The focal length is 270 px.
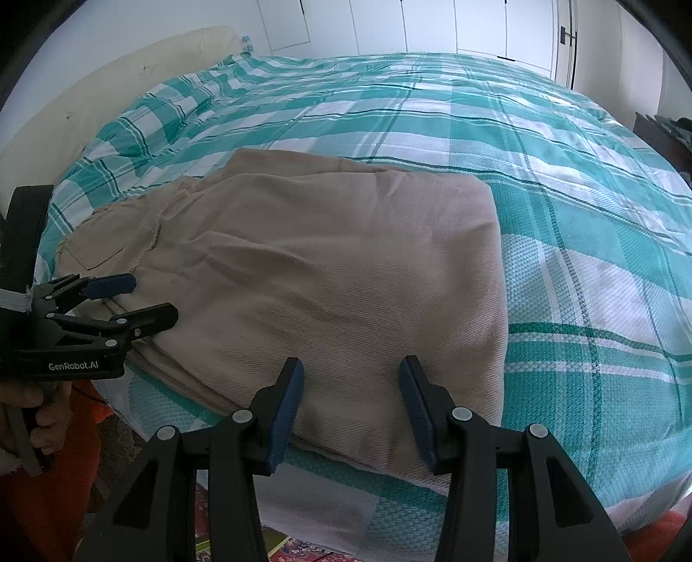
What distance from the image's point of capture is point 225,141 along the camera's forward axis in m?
0.410

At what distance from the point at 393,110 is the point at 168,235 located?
0.371m

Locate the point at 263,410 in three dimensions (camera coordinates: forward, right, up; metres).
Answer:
(0.078, -0.028, -0.037)

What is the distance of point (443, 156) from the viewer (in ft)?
0.809

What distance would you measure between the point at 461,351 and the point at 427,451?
0.057m

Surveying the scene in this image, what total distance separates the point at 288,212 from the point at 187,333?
11.3 cm

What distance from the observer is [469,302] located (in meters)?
0.125

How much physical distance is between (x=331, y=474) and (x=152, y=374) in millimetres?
130

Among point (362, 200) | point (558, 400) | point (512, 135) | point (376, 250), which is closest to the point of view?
point (558, 400)

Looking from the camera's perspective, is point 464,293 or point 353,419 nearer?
point 353,419

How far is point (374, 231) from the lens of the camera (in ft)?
0.547

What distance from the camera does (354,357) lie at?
0.125m

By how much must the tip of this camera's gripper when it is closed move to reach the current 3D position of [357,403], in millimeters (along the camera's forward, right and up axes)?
(-17, 3, -12)

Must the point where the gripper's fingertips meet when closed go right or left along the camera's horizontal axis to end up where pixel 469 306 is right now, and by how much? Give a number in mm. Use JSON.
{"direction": "right", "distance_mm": 59}

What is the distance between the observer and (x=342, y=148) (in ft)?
0.938

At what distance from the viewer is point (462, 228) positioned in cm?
15.8

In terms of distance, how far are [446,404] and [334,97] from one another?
58.1 cm

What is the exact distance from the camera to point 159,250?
0.698 ft

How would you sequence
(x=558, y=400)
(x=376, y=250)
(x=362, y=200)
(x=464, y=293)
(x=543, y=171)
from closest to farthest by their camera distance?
1. (x=558, y=400)
2. (x=464, y=293)
3. (x=376, y=250)
4. (x=362, y=200)
5. (x=543, y=171)

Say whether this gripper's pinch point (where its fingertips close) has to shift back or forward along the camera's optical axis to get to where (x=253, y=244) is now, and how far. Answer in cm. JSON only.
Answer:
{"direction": "forward", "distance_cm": 4.2}

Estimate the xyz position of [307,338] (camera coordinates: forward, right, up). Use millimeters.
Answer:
(134, -21, -22)

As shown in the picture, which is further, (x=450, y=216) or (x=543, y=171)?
(x=543, y=171)

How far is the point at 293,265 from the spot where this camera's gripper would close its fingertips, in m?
0.069

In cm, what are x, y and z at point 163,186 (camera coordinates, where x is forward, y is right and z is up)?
(29.9, -27.5, 16.2)

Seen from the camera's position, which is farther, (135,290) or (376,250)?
(135,290)

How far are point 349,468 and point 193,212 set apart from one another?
0.253 metres

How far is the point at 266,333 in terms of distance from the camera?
0.139 m
